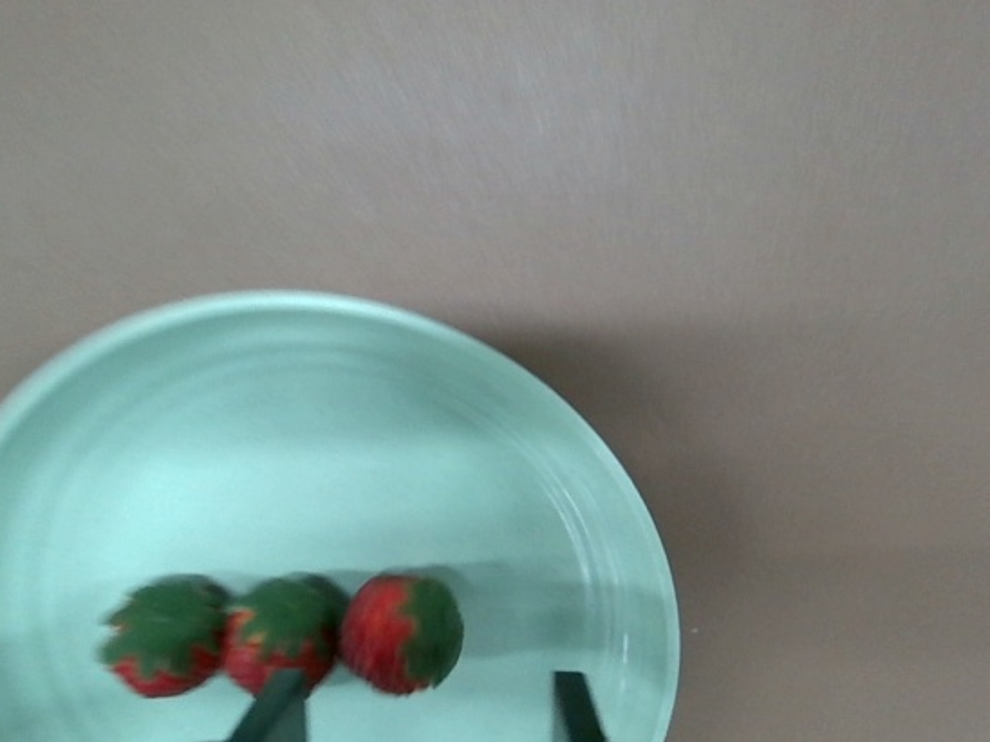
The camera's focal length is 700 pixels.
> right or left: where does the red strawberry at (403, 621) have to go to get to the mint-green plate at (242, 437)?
left
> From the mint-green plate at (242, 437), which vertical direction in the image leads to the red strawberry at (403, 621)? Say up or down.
down
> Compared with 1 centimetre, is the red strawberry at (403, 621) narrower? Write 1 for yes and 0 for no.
0
